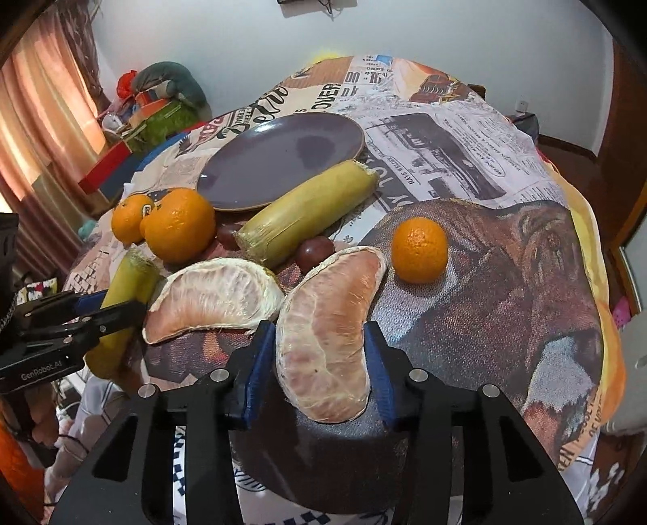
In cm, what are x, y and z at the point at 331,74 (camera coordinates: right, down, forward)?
(3.8, -47.2, 47.6)

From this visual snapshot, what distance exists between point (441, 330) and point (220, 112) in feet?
6.219

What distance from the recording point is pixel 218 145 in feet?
1.109

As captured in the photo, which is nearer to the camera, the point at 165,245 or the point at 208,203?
the point at 165,245

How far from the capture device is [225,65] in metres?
1.122

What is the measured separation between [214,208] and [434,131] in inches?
10.14

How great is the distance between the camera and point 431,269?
0.400 ft

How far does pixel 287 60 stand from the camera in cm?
109.3

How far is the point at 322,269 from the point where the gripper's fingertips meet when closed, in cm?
3.6

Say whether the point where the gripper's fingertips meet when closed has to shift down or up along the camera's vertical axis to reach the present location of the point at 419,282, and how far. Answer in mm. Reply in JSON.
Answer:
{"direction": "up", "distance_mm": 28}

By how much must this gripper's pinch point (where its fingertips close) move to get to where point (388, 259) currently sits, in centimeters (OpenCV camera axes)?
(4.3, -4.2, 2.0)

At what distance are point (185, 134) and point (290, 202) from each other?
1106 millimetres

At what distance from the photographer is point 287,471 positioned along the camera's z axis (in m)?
0.092

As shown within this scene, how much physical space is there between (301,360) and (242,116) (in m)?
0.517

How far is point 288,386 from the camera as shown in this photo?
9.9cm

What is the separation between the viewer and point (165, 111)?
1155 mm

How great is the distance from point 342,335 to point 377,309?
30mm

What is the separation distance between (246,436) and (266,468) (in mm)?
21

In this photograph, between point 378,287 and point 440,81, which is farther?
point 440,81

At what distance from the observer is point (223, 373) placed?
0.249 ft

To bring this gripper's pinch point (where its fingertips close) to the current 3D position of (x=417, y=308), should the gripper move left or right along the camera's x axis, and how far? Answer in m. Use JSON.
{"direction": "right", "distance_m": 0.054}

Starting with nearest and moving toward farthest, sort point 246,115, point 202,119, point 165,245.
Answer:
point 165,245 → point 246,115 → point 202,119

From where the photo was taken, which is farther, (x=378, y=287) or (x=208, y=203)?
(x=208, y=203)

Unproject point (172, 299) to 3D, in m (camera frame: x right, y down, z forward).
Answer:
(-0.098, 0.021, 0.150)

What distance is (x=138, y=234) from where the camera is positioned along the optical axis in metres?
0.225

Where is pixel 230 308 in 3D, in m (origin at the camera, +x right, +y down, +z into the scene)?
(-0.049, 0.023, 0.137)

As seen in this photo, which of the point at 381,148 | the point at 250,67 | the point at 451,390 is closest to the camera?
the point at 451,390
